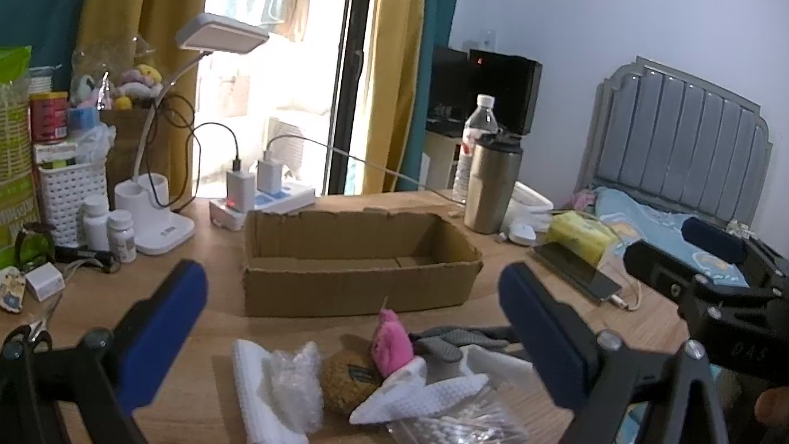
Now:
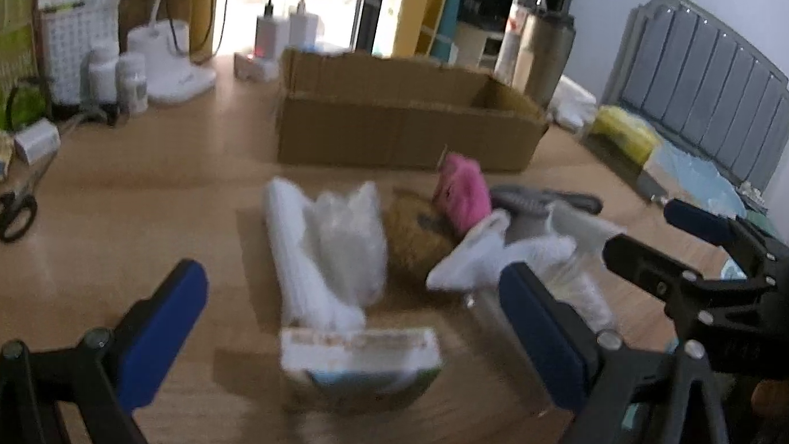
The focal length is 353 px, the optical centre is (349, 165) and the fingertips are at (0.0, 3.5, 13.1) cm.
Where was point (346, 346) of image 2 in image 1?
out of view
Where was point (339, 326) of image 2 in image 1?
out of view
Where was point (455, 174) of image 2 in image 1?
[380, 332]
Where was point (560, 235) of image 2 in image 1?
[473, 373]
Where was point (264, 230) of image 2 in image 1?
[232, 378]
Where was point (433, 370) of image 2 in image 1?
out of view
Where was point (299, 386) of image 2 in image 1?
out of view
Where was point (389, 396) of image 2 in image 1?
out of view
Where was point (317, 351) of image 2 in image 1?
out of view
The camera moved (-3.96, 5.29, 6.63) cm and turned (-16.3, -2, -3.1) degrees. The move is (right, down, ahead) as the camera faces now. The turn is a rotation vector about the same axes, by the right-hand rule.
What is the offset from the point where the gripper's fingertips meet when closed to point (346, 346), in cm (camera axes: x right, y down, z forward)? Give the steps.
Match in image 1: out of view, so can't triangulate
Estimated depth ≈ 12.4 cm
Right of the camera ≈ -0.1 cm
Down from the camera ≈ 7.0 cm
Offset = (right, down, depth) − fingertips = (-0.1, 7.0, 12.4) − (0.0, 3.5, 13.1) = (-0.1, 3.5, -0.7) cm
Would closing now pinch that exact spot? no
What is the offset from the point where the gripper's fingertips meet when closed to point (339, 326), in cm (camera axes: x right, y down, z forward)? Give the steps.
Match in image 1: out of view, so can't triangulate
Estimated depth ≈ 16.8 cm
Right of the camera ≈ -0.5 cm
Down from the camera ≈ 8.3 cm
Offset = (right, down, depth) − fingertips = (-0.5, 8.3, 16.8) − (0.0, 3.5, 13.1) = (-0.5, 4.8, 3.7) cm
Would closing now pinch that exact spot? no
